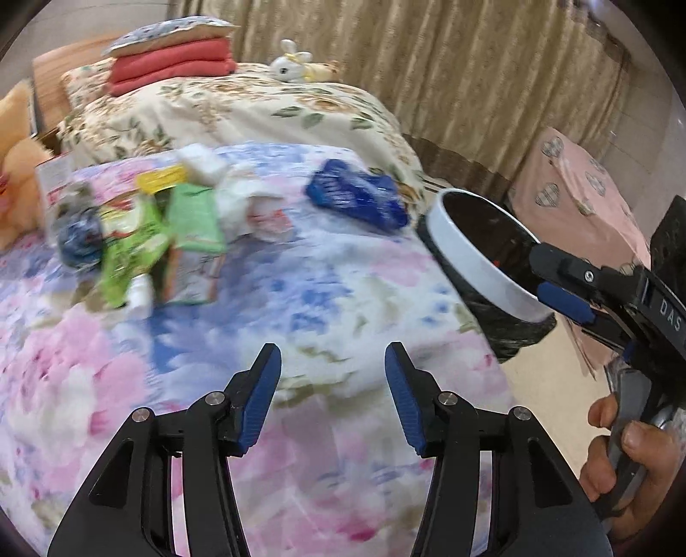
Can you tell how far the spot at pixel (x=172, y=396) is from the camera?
120 mm

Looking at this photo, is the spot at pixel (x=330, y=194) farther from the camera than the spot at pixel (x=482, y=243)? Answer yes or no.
no

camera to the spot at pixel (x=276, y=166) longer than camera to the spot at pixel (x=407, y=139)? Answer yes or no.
no

